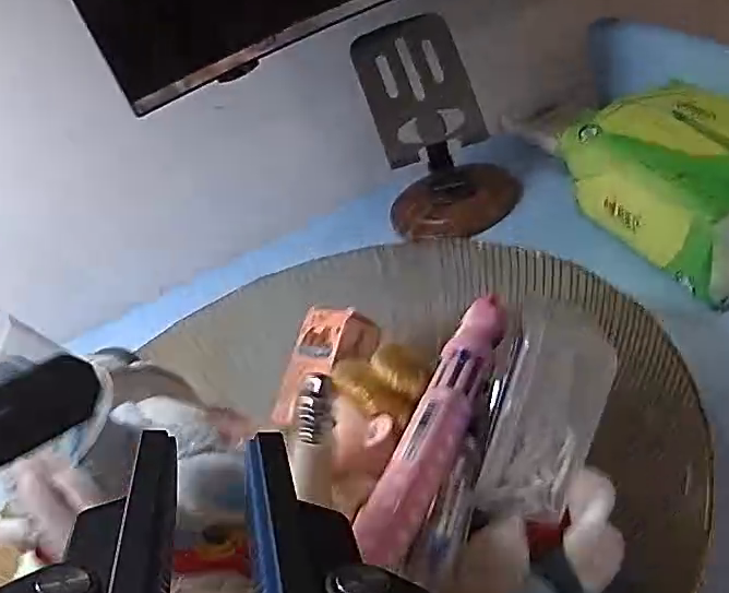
From the camera, how far is pixel [599, 116] (centimetres)? Number only.

35.9

please estimate depth for pixel [169, 82]
(in centimetres) Number only.

33.2

What is the Euclidean distance between pixel [489, 321] and pixel [127, 309] (centimetres)? Number only.

34.7

Give the depth of pixel [163, 550] relative to the camera. (in centimetres) Number only.

8.7

What is the depth value of pixel [226, 118] (centimetres)? Number only.

45.1

in the picture how much farther away pixel [127, 309] is than pixel [489, 321]
(in centimetres) Number only.

26.4

Looking at this photo, what's the depth of pixel [408, 523] (centimetres)? Number only.

16.9

